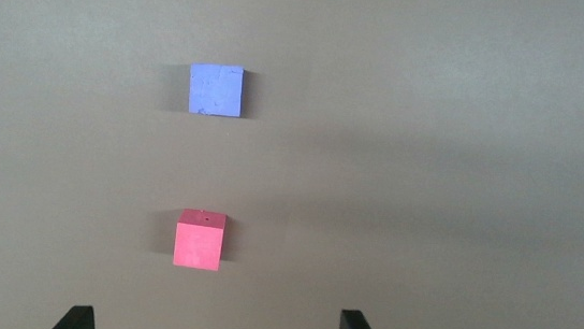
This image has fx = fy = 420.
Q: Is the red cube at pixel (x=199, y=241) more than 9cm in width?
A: no
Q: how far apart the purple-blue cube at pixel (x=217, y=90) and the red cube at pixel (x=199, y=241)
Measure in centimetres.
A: 19.3
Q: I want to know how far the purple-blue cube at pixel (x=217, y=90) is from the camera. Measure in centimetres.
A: 49.7
